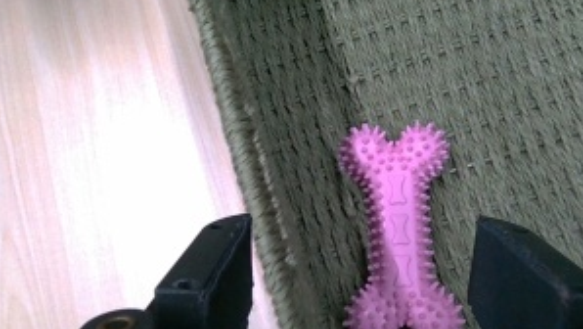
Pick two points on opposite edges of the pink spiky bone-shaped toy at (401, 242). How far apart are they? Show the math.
True size ≈ 9.5 cm
Opposite edges: (398, 138), (405, 326)
Size in pixels = √((405 - 398)² + (326 - 138)²) = 188 px
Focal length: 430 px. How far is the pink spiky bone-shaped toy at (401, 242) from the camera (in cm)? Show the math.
Distance from the camera = focal length × true size / size in pixels = 430 × 9.5 / 188 = 21.7 cm
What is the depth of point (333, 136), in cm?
25.7
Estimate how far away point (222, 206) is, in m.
0.258
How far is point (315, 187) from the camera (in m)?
0.250
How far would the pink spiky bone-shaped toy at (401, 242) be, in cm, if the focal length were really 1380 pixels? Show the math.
Distance from the camera = focal length × true size / size in pixels = 1380 × 9.5 / 188 = 69.7 cm
